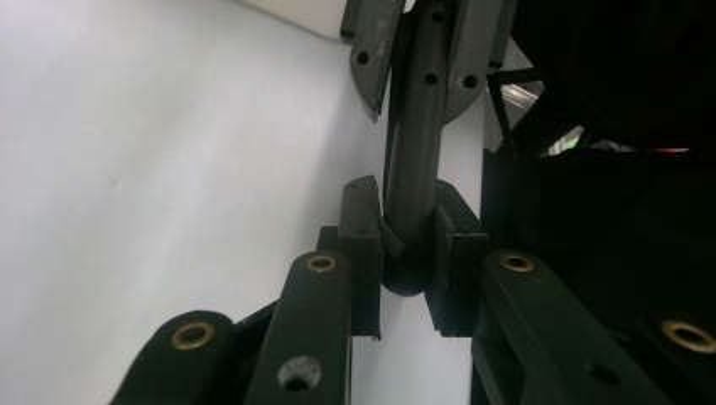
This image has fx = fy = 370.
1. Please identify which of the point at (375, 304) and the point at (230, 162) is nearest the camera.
the point at (375, 304)
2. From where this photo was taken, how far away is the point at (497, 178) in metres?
0.334 metres
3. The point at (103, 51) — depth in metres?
0.235 metres
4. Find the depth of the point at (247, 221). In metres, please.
0.230 metres
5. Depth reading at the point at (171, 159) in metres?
0.226 metres
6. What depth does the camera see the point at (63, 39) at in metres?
0.228 metres
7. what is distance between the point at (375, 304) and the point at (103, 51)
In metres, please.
0.257 metres
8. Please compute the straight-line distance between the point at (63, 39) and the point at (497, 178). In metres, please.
0.339 metres
